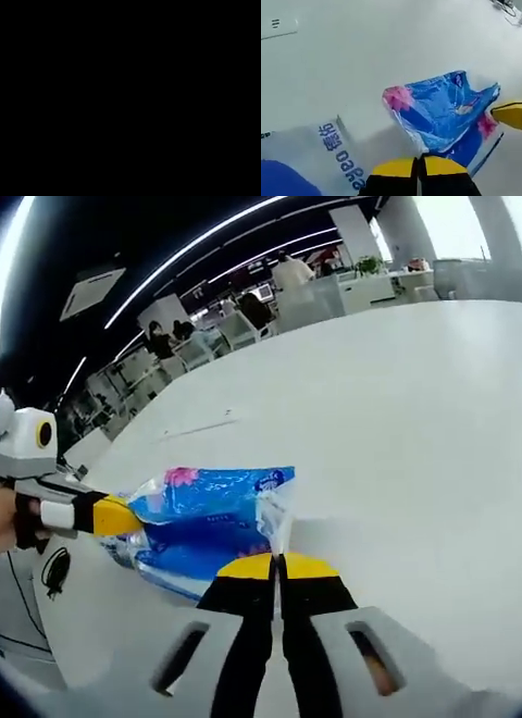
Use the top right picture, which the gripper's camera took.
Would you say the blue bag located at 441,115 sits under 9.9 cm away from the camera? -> Nope
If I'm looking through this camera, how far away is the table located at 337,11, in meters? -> About 0.301 m
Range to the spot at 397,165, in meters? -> About 0.114 m
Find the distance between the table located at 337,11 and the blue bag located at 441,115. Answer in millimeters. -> About 275 mm
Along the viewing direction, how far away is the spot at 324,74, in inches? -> About 8.7 in
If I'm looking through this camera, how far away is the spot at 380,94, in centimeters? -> About 23.0 cm
